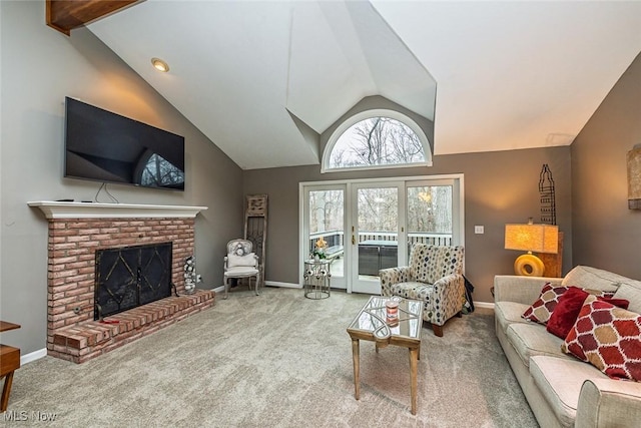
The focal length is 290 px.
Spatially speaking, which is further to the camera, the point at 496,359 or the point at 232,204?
the point at 232,204

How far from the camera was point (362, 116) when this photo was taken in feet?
15.7

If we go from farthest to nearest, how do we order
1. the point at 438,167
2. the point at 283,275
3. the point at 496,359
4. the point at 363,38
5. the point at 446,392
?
the point at 283,275
the point at 438,167
the point at 363,38
the point at 496,359
the point at 446,392

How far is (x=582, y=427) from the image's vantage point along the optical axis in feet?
3.99

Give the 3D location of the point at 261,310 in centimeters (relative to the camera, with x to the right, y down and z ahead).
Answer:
(-81, 133, 397)

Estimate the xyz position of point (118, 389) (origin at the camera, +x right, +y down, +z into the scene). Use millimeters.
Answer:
(-1518, 1318, 2150)

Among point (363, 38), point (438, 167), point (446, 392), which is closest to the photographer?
point (446, 392)

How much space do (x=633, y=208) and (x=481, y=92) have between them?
5.59ft

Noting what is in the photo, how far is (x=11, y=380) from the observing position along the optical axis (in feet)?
6.31

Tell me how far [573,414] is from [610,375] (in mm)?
393

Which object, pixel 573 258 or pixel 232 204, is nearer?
pixel 573 258

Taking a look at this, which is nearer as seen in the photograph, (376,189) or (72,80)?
(72,80)

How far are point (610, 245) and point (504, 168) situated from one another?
152 centimetres

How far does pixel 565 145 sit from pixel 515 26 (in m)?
2.22

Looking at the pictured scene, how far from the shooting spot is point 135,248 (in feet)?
11.6

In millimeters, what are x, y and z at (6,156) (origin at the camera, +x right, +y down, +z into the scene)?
(-2727, -496, 2482)

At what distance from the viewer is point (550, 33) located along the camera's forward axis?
235cm

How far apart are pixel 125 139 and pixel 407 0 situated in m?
3.27

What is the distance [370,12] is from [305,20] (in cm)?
67

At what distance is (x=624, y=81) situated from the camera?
2.57m

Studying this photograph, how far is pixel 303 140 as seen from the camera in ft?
15.0

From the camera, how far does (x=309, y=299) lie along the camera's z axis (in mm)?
4496

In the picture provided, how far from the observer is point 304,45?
317 centimetres
